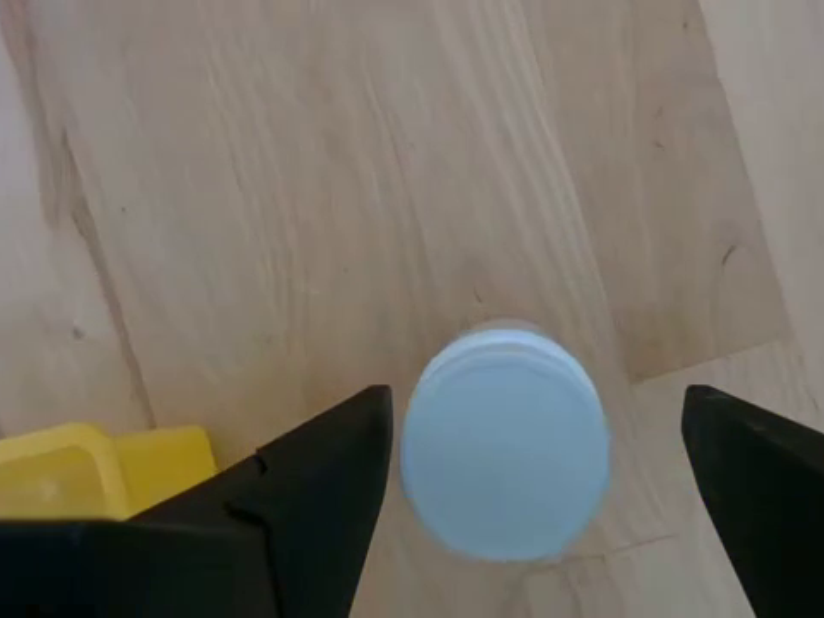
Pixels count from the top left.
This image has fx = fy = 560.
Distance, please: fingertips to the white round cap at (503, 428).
0.5 inches
